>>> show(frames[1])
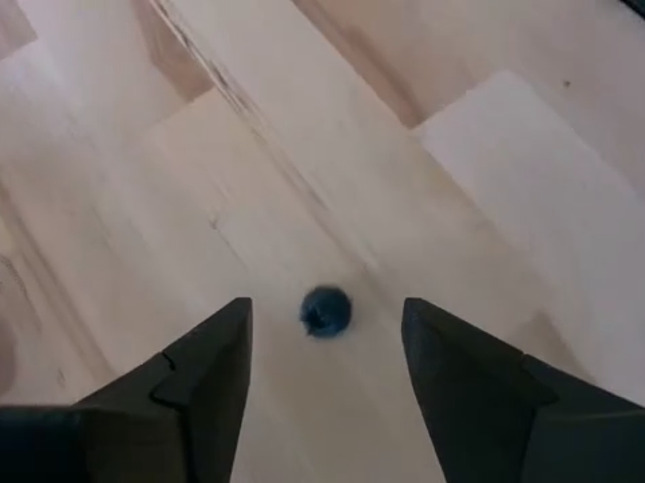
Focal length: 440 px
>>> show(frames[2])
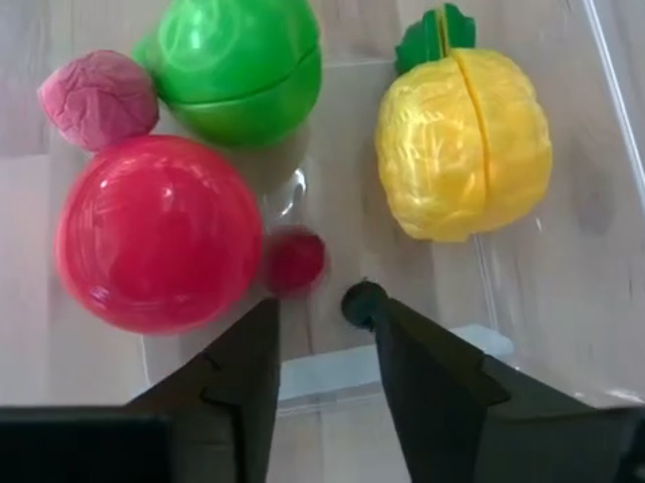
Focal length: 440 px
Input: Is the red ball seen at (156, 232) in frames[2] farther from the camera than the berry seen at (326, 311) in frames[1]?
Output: No
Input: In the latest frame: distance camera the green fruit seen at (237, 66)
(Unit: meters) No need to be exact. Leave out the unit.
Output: 0.11
